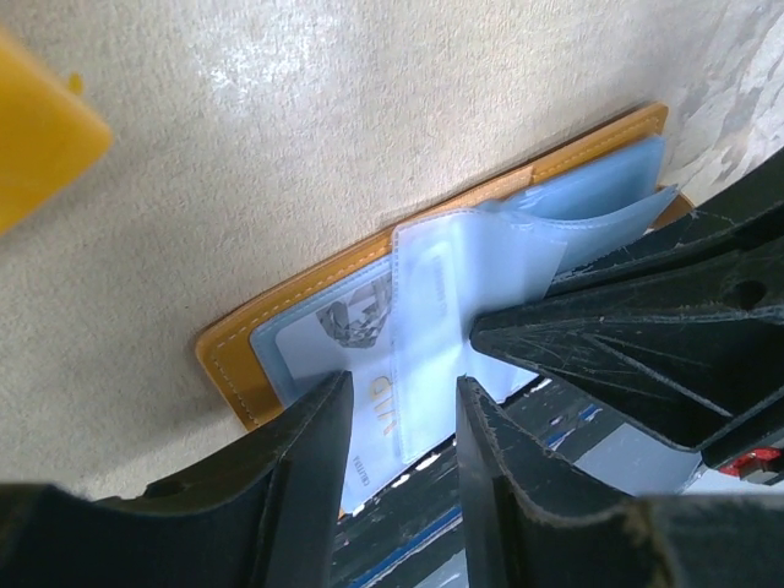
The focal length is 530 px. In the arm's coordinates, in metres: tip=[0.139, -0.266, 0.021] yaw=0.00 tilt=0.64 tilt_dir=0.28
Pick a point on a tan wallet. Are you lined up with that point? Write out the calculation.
Tan wallet: at (224, 352)
Going straight down, the gripper lands at: (376, 357)
Gap right in the image: about -0.040 m
Gap up in the image: about 0.024 m
Image right, in the arm's axes = (cos(yaw), sin(yaw)) = (cos(0.00), sin(0.00)) = (1.000, 0.000)
Image up, in the arm's axes = (-sin(yaw), cos(yaw)) = (0.000, 1.000)
Move = gap right * image right + gap up * image up = -0.040 * (1.000, 0.000) + 0.024 * (0.000, 1.000) = (-0.040, 0.024) m
New position = tip + move = (0.139, -0.266) + (-0.040, 0.024) = (0.099, -0.242) m
Distance to move = sqrt((-0.040)^2 + 0.024^2) = 0.047 m
Lined up (within 0.02 m)? 0.047 >= 0.02, so no
